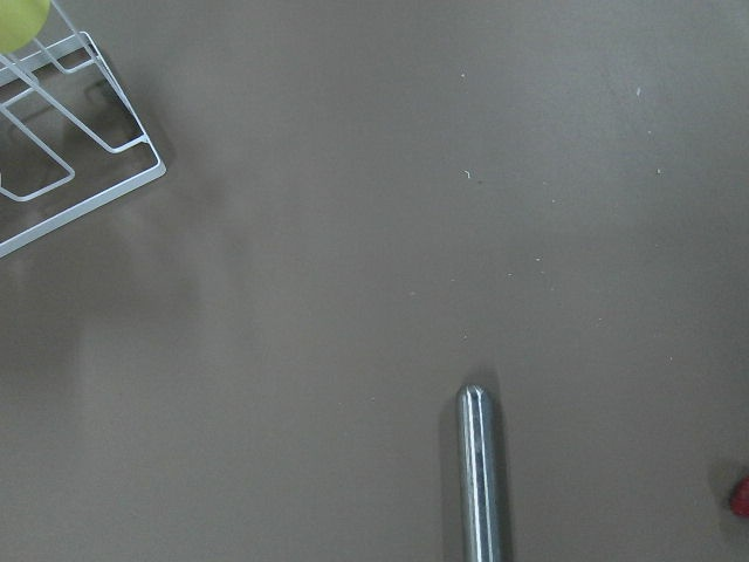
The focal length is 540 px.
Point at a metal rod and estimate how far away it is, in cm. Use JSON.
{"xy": [474, 401], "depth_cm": 36.7}
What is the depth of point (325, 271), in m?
0.394
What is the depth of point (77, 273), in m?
0.382
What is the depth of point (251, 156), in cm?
41.0
